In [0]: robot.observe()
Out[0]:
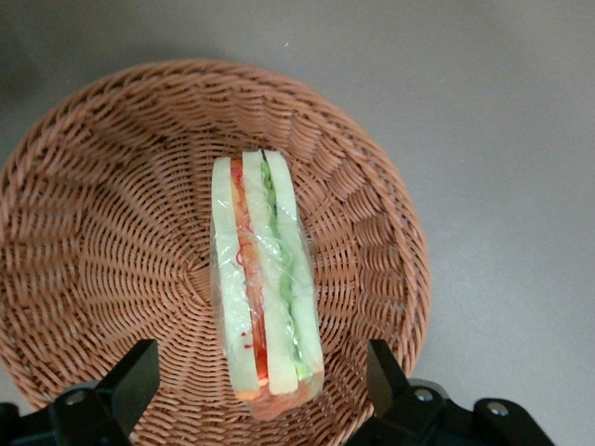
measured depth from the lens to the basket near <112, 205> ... 26.4 centimetres
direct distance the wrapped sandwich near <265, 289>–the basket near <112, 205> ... 15.7 centimetres
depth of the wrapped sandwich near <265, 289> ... 17.5 centimetres
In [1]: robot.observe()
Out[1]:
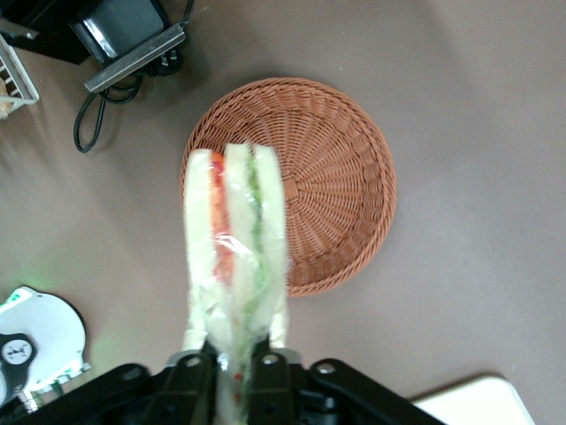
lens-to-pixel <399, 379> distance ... 54.5 centimetres
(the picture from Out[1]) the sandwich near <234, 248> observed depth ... 13.4 centimetres
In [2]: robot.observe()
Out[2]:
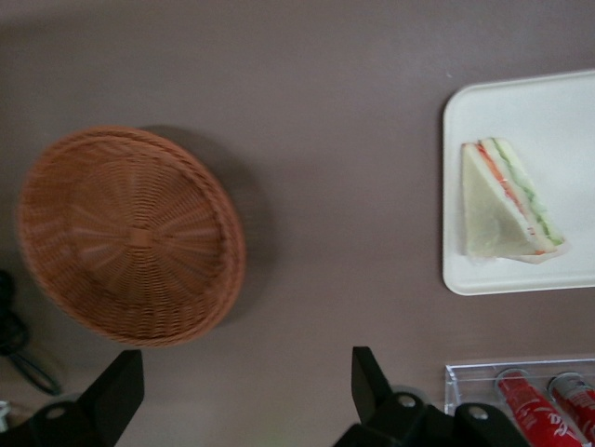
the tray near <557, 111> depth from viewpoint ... 41.3 centimetres
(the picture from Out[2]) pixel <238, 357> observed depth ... 55.6 centimetres
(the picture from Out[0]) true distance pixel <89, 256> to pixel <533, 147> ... 34.3 centimetres
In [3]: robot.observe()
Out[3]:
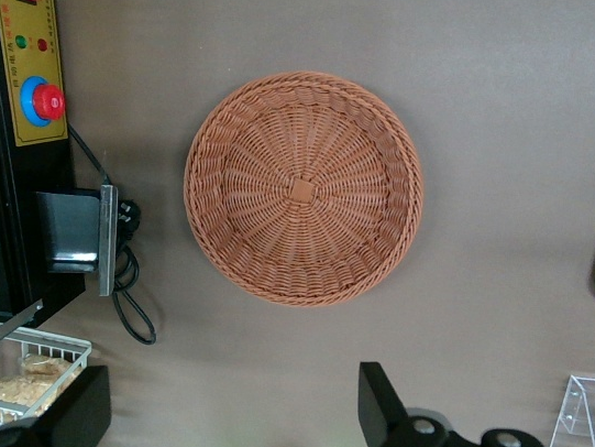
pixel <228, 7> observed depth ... 51.7 centimetres
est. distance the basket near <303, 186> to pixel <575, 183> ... 34.2 centimetres
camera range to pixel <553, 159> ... 52.8 centimetres
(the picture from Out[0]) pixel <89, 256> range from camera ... 27.1 centimetres
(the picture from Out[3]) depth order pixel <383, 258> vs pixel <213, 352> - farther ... pixel <213, 352>
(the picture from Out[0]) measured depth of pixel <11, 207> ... 22.8 centimetres
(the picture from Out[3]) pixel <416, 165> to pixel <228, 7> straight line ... 29.7 centimetres
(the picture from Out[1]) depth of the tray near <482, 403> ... 52.3 centimetres
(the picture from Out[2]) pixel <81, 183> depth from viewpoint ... 46.6 centimetres
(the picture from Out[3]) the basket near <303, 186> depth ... 55.5 centimetres
